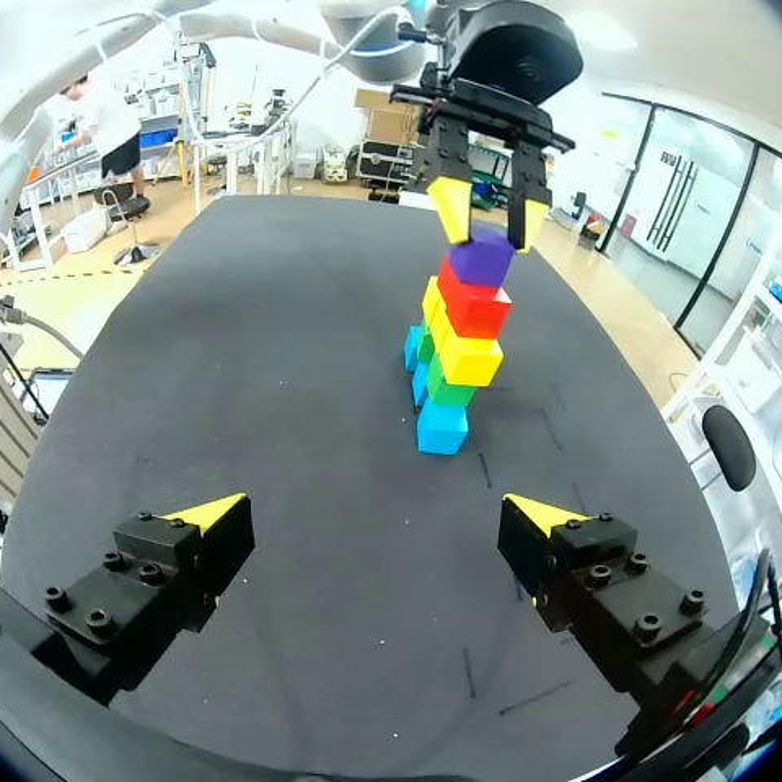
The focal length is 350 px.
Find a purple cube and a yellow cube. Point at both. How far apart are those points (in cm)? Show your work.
Purple cube: at (481, 261), depth ≈ 19.2 cm
Yellow cube: at (470, 359), depth ≈ 20.9 cm
Difference in the image plane ≈ 5.8 cm
Depth difference = 20.9 − 19.2 = 1.7 cm
Total distance = √(difference in the image plane² + depth difference²) = √(5.8² + 1.7²) = 6.0 cm
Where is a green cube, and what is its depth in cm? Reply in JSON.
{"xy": [440, 391], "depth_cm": 23.5}
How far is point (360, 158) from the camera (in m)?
3.013
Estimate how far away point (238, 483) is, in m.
0.210
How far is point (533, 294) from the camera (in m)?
0.487
